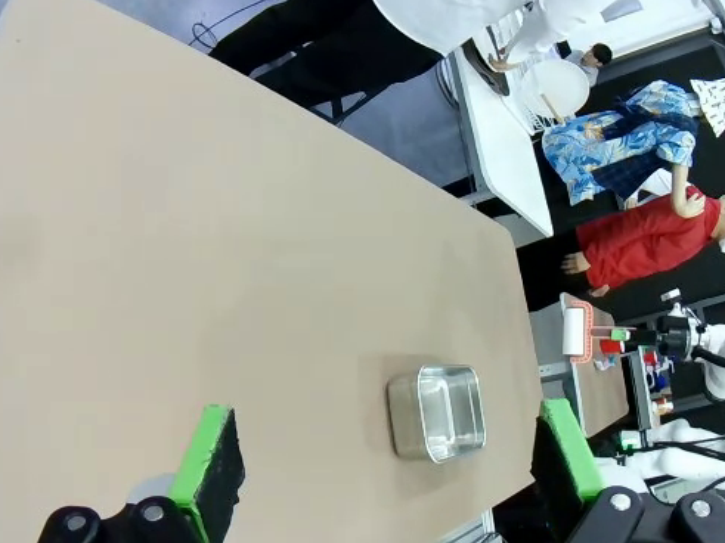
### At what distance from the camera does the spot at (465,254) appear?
40.2 in

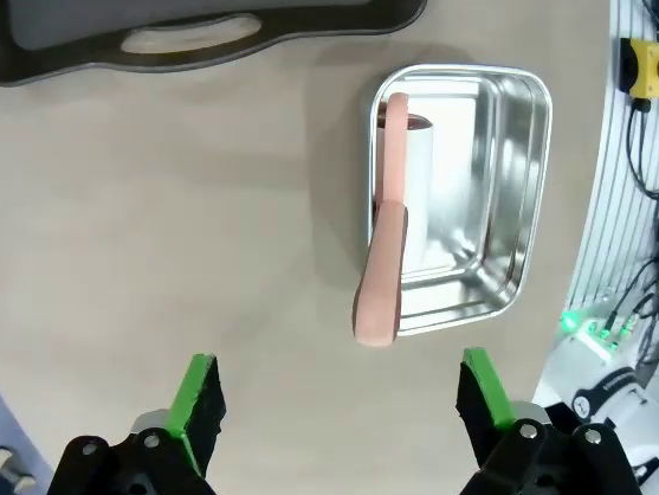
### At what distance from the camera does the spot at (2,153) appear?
9.2 in

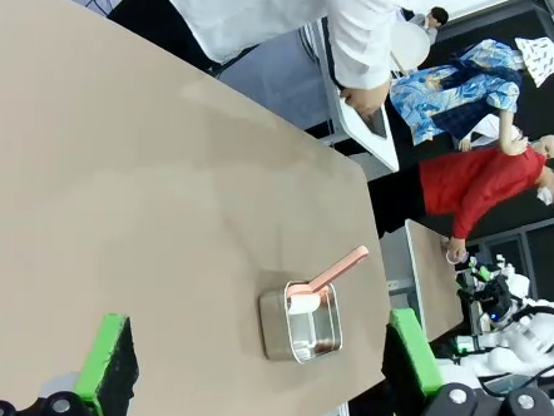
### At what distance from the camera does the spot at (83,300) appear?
16.5 in

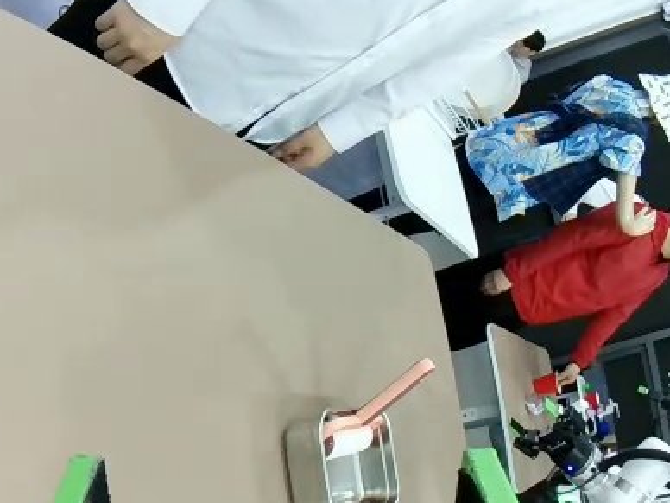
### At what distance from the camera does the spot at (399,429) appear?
37.6 in

